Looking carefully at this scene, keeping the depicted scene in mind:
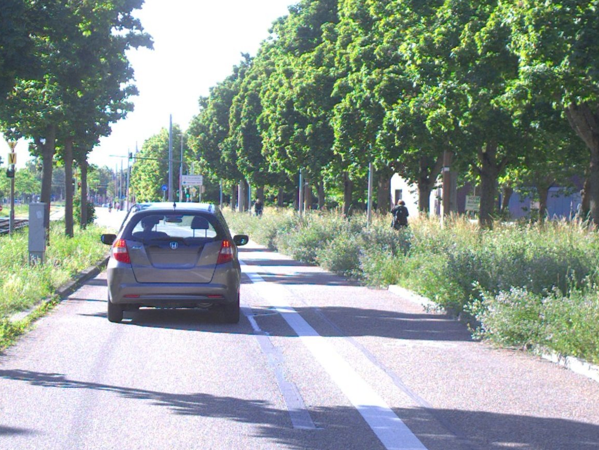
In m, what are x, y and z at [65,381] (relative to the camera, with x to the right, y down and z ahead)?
(-1.97, 1.31, 14.80)

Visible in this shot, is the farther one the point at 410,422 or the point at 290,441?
the point at 410,422

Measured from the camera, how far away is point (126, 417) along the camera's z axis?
41.0ft

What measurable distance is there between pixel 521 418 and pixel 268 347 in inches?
247

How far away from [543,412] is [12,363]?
5398 millimetres

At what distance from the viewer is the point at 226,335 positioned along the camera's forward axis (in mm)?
20048

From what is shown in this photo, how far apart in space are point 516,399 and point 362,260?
23.5m

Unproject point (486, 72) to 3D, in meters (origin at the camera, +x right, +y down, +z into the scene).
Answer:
(4.37, -3.53, 41.48)

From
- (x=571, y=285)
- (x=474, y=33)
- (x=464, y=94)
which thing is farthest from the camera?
(x=474, y=33)

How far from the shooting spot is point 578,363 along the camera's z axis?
16.8 metres

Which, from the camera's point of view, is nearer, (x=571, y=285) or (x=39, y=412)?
(x=39, y=412)

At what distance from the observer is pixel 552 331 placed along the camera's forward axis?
1683 centimetres

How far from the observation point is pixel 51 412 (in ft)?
42.1

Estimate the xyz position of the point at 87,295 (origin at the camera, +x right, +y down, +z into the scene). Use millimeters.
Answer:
(-3385, 1111, 28110)

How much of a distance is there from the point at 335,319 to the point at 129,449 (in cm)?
1227

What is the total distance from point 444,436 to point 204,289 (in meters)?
9.48

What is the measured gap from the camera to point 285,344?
19.0 metres

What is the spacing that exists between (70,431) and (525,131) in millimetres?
41960

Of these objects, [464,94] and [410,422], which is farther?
[464,94]

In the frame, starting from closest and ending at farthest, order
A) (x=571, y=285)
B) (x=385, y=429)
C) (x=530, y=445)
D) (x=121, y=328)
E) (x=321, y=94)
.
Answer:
(x=530, y=445), (x=385, y=429), (x=571, y=285), (x=121, y=328), (x=321, y=94)

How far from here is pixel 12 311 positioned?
19.7 metres

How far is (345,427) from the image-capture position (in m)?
12.2

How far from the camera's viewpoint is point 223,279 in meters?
21.1
